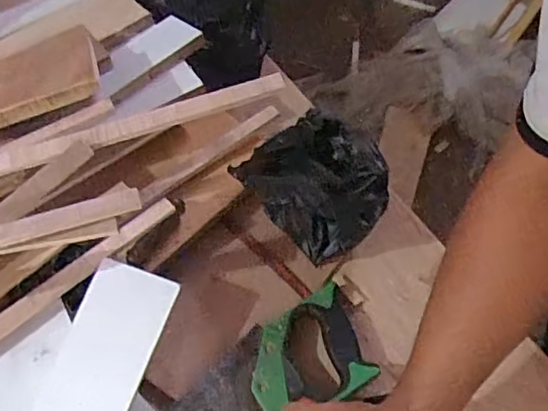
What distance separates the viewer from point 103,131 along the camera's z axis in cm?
55.8

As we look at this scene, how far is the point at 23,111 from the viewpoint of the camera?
58.6cm

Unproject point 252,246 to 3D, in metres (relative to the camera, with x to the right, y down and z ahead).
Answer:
(-0.026, 0.050, 0.705)

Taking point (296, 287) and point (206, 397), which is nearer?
point (206, 397)

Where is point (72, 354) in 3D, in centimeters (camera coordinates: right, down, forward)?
(-20.6, 15.3, 59.3)

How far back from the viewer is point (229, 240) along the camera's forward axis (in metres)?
0.706

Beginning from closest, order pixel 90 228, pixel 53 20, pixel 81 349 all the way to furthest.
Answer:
pixel 90 228 < pixel 81 349 < pixel 53 20

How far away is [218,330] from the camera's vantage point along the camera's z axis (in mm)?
652

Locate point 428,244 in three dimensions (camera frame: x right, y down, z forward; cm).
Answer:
(18.9, 4.8, 70.7)

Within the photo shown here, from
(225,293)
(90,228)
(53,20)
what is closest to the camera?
(90,228)

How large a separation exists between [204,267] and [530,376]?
0.380 m

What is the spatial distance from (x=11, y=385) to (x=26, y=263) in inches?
4.82

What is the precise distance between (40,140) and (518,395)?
560mm

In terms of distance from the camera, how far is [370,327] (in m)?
0.654

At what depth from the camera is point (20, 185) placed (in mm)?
547

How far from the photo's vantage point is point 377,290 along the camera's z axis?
2.232 feet

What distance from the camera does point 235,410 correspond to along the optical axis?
1.921ft

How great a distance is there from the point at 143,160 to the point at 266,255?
0.192 metres

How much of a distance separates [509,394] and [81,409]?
44.8cm

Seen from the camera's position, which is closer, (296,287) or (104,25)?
(296,287)

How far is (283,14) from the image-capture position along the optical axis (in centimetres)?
85.1

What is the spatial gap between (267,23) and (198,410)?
0.547m

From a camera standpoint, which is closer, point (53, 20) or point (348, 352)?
point (348, 352)
